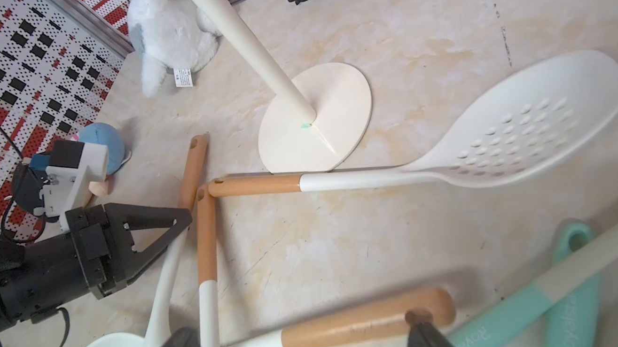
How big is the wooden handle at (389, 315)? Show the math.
Real span ≈ 12.6 cm
Opposite edges: (281, 337), (453, 303)
Span in pixels = sqrt((453 - 281)^2 + (337 - 303)^2) = 175 px
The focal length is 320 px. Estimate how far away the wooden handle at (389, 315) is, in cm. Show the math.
Distance = focal length * real span / span in pixels = 320 * 12.6 / 175 = 23.0 cm
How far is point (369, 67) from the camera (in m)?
0.34
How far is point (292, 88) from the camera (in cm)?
30.8
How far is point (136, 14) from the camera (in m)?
0.46
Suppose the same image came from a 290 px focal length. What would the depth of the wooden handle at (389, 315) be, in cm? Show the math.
Distance = focal length * real span / span in pixels = 290 * 12.6 / 175 = 20.9 cm
